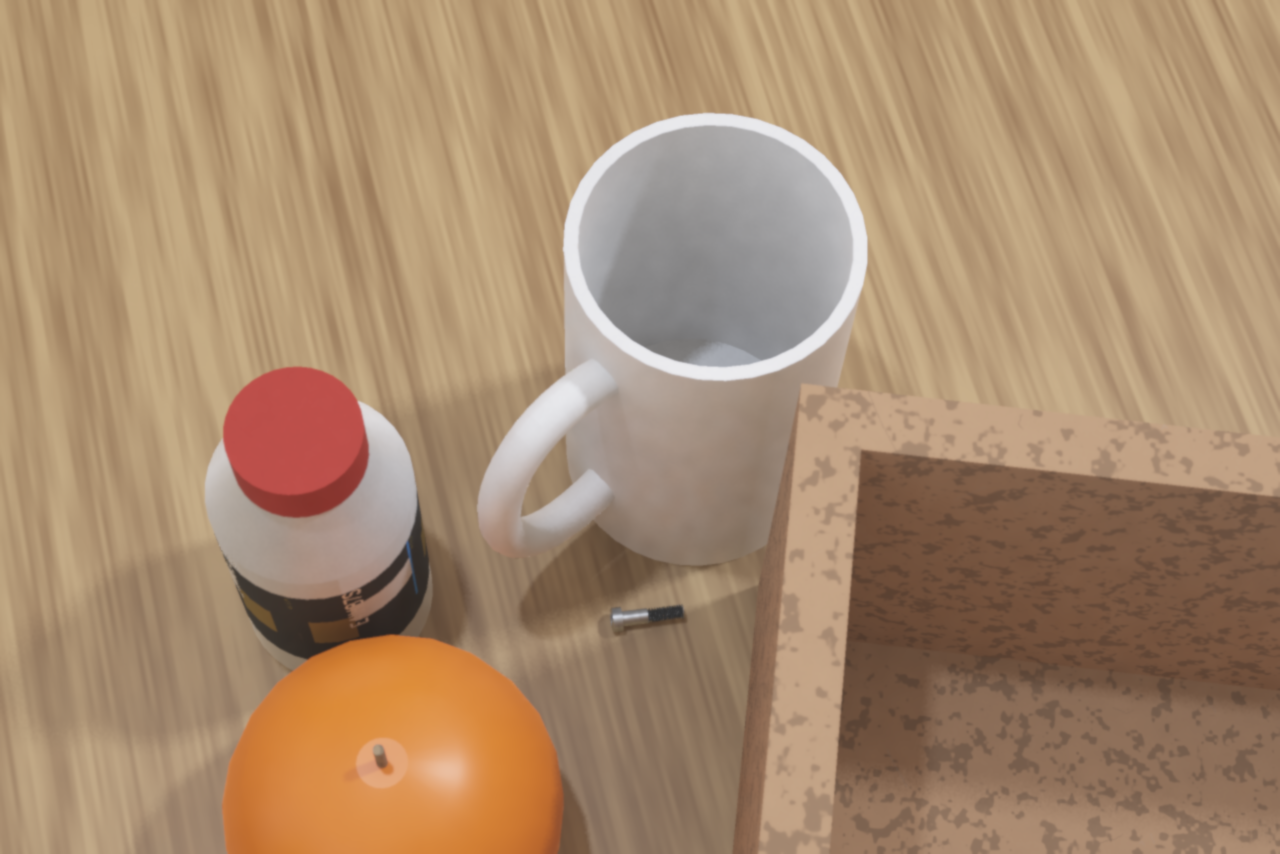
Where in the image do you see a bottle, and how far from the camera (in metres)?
(317, 516), 0.478 metres

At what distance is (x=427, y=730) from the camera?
476 millimetres

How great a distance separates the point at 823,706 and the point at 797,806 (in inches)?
0.81

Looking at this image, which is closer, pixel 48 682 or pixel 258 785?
pixel 258 785

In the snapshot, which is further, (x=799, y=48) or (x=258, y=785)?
(x=799, y=48)

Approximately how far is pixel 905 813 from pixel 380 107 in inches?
9.63

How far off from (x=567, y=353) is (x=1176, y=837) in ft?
0.623

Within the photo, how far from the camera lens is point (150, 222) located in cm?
60.5

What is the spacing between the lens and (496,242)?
0.605 meters

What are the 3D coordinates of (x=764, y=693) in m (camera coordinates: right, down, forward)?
(0.026, 0.056, 0.464)

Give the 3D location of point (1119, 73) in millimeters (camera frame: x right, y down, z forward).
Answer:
(137, -101, 633)

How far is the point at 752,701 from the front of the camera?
0.520 meters

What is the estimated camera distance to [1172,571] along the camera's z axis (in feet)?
1.612

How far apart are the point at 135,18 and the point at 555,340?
158mm

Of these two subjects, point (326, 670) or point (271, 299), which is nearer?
point (326, 670)

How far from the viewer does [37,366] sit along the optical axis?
1.923ft

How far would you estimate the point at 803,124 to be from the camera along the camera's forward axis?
2.045 feet

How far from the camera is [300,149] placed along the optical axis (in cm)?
61.6
